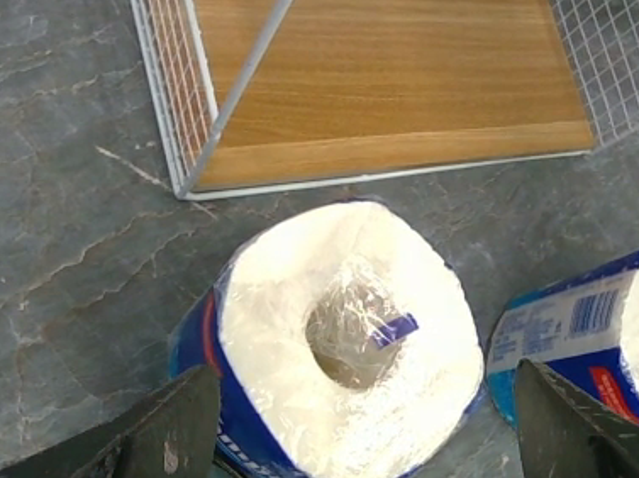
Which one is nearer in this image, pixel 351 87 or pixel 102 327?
pixel 102 327

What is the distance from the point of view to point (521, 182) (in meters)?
0.45

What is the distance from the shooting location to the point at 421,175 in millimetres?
417

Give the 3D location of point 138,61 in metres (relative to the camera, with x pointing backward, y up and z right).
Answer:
(-0.368, 0.093, -0.095)

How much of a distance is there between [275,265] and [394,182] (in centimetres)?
18.3

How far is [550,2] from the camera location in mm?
489

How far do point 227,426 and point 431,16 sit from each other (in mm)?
308

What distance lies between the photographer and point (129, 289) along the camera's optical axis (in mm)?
331

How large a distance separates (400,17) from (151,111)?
0.562 ft

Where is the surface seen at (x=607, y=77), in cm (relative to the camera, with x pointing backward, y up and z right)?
(-50.4, 12.5, 22.2)

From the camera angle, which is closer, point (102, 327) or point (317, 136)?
point (102, 327)

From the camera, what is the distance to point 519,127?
0.44 metres

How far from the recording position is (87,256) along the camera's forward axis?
0.33 metres

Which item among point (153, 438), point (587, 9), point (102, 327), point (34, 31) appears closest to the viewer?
point (153, 438)

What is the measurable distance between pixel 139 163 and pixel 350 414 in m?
0.19

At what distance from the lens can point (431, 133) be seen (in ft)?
1.35

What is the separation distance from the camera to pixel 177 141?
1.154 ft

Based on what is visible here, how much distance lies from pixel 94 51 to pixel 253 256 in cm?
18.5

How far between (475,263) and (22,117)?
10.37 inches

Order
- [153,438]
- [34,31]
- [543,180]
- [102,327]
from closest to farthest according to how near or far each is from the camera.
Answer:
[153,438] → [102,327] → [34,31] → [543,180]

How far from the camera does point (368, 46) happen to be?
0.41 m

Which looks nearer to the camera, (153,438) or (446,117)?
(153,438)

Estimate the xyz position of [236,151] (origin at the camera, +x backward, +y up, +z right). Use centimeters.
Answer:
(-35.9, 4.5, -4.3)
